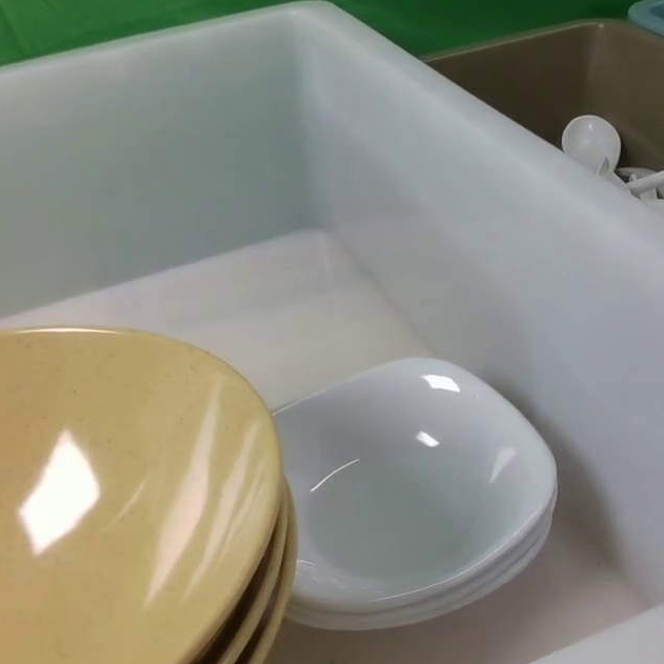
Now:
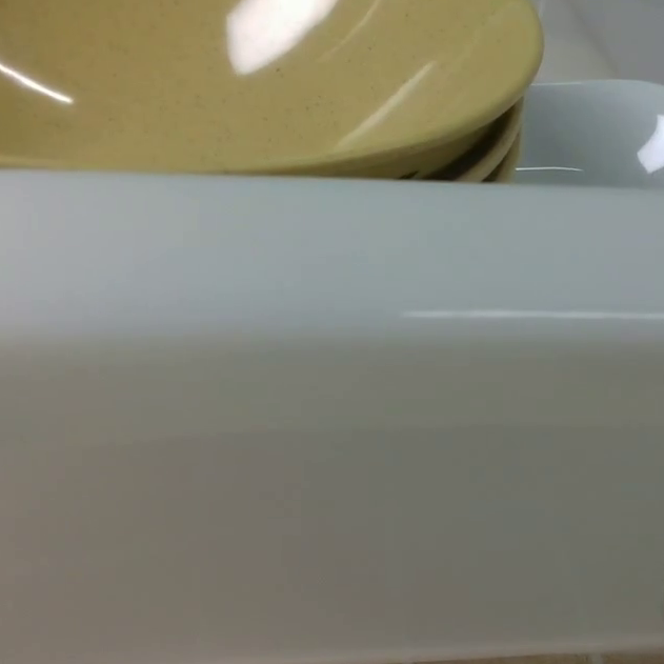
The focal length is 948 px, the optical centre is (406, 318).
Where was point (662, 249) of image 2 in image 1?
out of view
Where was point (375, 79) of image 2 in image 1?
[173, 486]
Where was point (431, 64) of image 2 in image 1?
[213, 470]
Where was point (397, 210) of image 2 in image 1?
out of view
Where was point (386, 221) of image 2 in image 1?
out of view
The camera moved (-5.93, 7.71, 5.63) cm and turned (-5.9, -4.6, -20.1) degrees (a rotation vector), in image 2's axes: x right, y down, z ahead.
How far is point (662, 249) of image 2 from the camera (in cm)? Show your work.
Match in image 1: out of view, so can't triangulate
Estimated depth ~ 12.7 cm
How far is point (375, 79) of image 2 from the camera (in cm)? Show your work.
Match in image 1: (173, 486)
Lens distortion: small
With the camera's turn undone = (173, 486) rotated by (5.9, 4.6, 20.1) degrees = (227, 312)
Parallax in y = 312 - 79 = 233 px
Pixels from centre = 312 - 318 = -6 px
Depth = (focal length * move down - pixels from centre * move ahead) / parallax = (948 * 7.71 - (-6) * 5.63) / 233 = (7309.08 - (-33.78)) / 233 = 7342.86 / 233 = 31.5 cm
